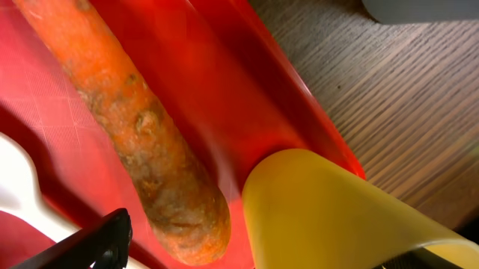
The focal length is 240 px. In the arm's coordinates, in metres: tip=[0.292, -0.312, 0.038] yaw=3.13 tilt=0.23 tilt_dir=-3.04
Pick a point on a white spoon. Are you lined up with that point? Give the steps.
White spoon: at (22, 204)
Where the gripper would land: (220, 165)
Gap right in the image ≈ -0.088 m
Gap up in the image ≈ -0.002 m
Image right, in the arm's axes = (cos(yaw), sin(yaw)) = (cos(3.13), sin(3.13)) = (-1.000, 0.012)
Image up, in the arm's axes = (-sin(yaw), cos(yaw)) = (-0.012, -1.000)
Move = gap right × image right + gap up × image up = -0.088 × (-1.000, 0.012) + (-0.002) × (-0.012, -1.000) = (0.088, 0.001) m
New position = tip + move = (0.292, -0.312) + (0.088, 0.001) = (0.380, -0.311) m
Length of the move = √(0.088² + 0.001²) = 0.088 m
Lined up (within 0.02 m)? 0.088 ≥ 0.02, so no
